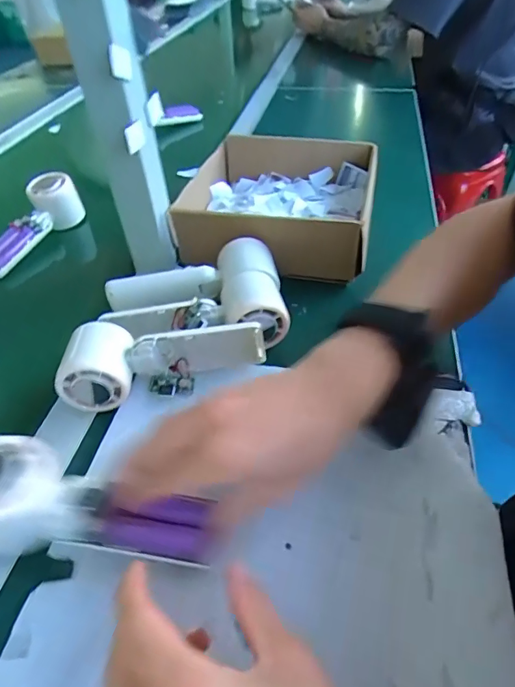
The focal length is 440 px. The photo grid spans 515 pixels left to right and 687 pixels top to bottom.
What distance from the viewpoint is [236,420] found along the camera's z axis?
0.238 m

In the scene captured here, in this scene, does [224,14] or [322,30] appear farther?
[224,14]

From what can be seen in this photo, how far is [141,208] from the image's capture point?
442mm

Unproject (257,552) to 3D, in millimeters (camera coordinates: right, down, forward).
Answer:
(0, 132, 274)

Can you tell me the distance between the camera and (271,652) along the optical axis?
18.0 cm

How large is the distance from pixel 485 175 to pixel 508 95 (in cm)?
20.3

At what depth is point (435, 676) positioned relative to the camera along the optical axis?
22.6cm

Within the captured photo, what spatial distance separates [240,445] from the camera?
238 mm

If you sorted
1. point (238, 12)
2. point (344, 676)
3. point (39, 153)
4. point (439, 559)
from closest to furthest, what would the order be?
point (344, 676)
point (439, 559)
point (39, 153)
point (238, 12)

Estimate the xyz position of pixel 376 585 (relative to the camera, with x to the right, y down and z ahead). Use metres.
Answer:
(0.071, 0.145, 0.261)

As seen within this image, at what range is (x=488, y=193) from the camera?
138.9 centimetres

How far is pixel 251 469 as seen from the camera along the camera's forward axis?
0.239 meters

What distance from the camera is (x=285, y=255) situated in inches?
18.10

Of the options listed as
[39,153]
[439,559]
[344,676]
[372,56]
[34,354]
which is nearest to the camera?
[344,676]

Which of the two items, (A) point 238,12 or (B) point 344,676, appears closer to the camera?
(B) point 344,676

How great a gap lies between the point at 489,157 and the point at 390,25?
0.499 metres

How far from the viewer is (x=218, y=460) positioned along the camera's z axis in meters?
0.239

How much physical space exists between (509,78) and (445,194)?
1.035 feet

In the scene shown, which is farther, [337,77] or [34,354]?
[337,77]

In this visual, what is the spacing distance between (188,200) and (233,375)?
282mm

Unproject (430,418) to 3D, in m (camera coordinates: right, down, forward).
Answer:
(0.136, 0.059, 0.341)

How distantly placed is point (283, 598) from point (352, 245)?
313mm
